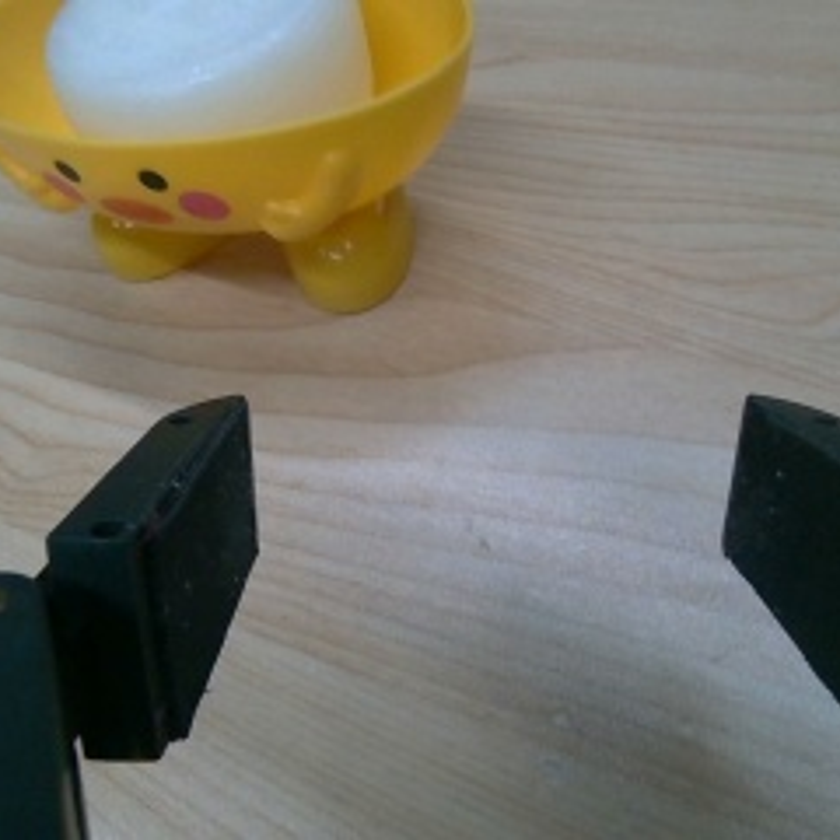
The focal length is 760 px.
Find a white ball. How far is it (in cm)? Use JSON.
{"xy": [169, 68], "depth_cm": 14.1}
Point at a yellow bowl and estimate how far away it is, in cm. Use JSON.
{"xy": [302, 180], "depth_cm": 14.4}
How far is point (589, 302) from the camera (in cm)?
17.3
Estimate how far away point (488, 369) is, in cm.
16.7
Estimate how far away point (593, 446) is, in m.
0.153
